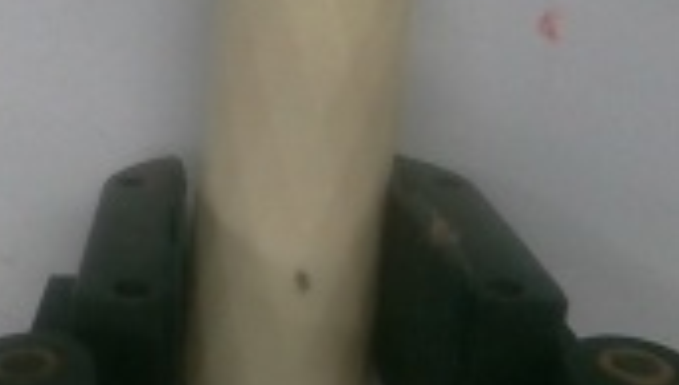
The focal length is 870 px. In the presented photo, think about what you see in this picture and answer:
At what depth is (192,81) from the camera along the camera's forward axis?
112 mm

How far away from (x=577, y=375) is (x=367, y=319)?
24mm

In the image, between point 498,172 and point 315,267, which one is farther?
point 498,172

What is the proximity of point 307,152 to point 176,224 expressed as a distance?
15mm

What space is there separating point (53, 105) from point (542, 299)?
0.219 feet

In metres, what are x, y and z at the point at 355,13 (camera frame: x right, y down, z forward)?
(0.001, -0.018, 0.088)

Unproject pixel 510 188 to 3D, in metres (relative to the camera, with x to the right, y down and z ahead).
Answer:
(0.022, 0.000, 0.118)

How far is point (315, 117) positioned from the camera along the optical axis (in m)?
0.09

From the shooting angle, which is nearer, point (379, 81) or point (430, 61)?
point (379, 81)

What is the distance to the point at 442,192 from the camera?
0.294 ft

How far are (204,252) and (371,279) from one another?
17 millimetres

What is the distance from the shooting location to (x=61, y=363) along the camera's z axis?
6.8 centimetres

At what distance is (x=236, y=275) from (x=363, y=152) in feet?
0.06

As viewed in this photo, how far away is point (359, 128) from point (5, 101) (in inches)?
1.94

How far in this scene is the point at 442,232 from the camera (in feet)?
0.27

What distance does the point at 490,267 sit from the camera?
7.8 cm

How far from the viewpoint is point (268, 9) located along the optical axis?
0.09 m

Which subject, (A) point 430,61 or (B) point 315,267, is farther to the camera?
(A) point 430,61

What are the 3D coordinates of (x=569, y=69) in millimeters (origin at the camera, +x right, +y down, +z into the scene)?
(30, -16, 122)

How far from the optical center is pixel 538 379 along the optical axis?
76mm

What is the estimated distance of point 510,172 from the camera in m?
0.12
